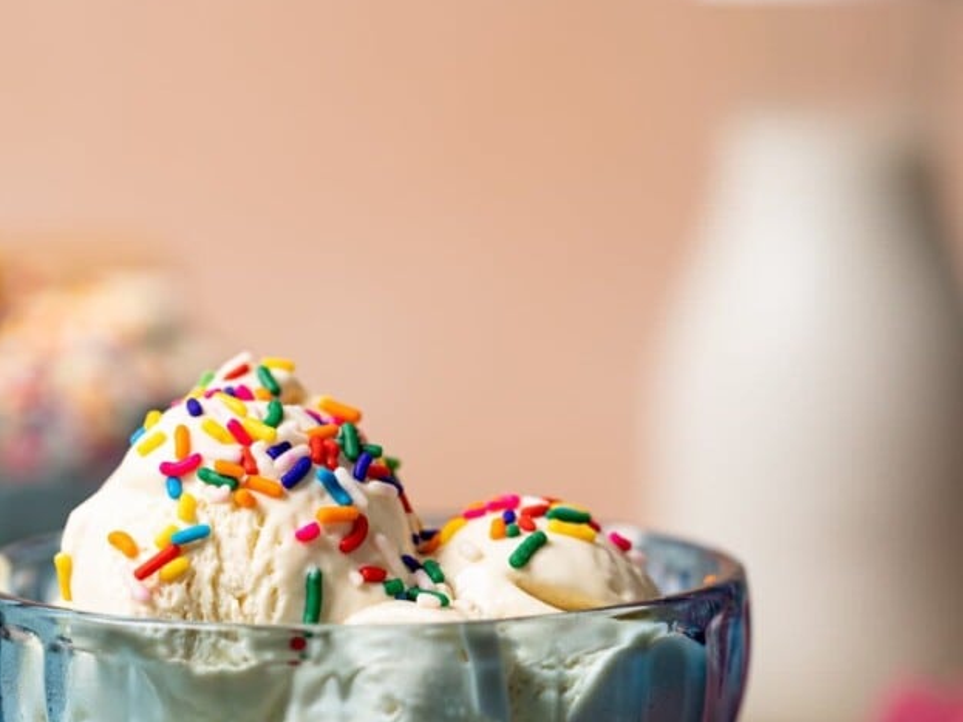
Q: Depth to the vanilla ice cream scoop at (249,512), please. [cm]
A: 52.2
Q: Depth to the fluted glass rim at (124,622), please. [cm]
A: 50.7
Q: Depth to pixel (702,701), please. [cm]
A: 52.5
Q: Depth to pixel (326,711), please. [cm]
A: 50.1
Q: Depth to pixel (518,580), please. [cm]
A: 52.8
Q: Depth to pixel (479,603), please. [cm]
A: 52.5
